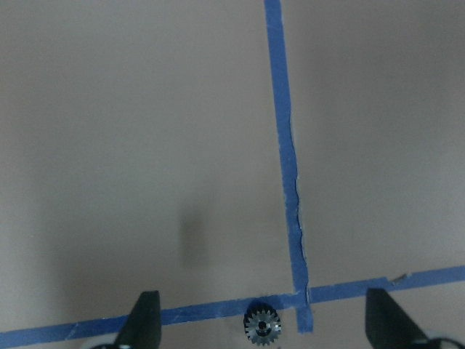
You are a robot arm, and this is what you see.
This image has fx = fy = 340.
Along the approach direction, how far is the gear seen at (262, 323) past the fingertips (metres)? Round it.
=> 0.04 m
